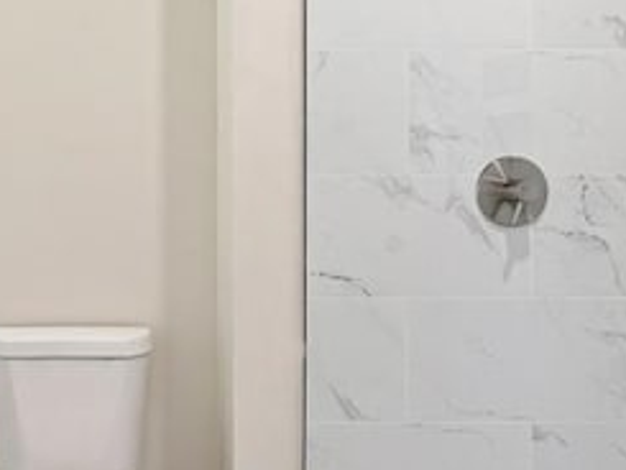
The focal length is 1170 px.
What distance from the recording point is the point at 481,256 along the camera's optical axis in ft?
8.10

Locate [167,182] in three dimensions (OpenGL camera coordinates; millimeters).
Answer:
(-380, 136, -3037)

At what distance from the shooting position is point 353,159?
2.52 m

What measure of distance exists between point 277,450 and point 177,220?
715mm

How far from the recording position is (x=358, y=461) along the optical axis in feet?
8.31

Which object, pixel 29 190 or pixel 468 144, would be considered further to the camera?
pixel 29 190

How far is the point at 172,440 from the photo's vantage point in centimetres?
304

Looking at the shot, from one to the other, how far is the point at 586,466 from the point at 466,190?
2.07 ft

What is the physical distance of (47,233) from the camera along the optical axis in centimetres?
300

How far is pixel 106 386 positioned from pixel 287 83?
849mm

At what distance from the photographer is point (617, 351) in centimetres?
249

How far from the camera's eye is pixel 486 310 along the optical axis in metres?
2.48

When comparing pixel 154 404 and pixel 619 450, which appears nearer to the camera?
pixel 619 450

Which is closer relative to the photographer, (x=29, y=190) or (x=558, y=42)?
(x=558, y=42)

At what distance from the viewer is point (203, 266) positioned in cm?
305

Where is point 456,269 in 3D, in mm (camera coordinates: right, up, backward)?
(295, -73, -2473)

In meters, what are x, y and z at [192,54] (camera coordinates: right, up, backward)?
(-0.31, 0.47, -3.05)

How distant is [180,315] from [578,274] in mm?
1063

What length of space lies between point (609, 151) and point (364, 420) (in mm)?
755

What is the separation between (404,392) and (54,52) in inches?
50.5

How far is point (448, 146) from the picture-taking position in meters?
2.46
